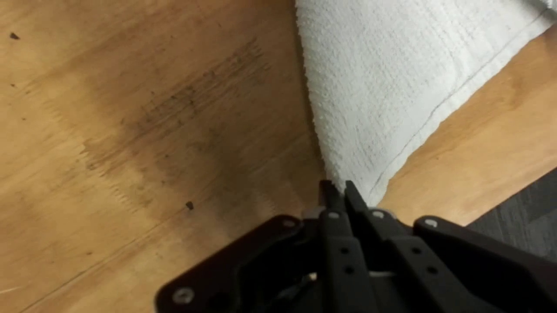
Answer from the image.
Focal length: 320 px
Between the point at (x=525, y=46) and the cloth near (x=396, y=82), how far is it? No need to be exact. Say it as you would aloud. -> twelve centimetres
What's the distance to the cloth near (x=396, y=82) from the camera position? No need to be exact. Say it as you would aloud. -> twenty-one centimetres
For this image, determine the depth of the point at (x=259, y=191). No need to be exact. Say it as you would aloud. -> twenty-three centimetres
